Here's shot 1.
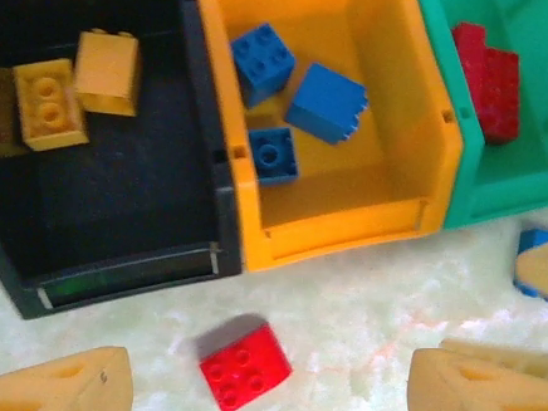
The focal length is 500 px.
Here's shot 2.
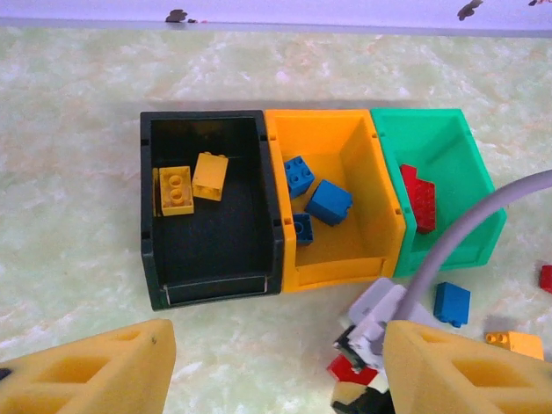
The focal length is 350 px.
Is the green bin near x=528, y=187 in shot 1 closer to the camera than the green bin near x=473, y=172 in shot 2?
yes
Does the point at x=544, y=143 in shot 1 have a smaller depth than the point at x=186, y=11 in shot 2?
yes
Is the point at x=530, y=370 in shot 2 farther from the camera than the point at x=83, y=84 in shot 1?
no
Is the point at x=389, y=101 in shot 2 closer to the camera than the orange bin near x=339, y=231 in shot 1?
no
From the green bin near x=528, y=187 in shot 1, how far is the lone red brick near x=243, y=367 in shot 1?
20.0 centimeters
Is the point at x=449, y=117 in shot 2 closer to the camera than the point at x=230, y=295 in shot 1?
no
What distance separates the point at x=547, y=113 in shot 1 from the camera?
34.6 centimeters
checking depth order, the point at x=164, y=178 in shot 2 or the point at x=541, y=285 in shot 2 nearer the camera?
the point at x=164, y=178 in shot 2
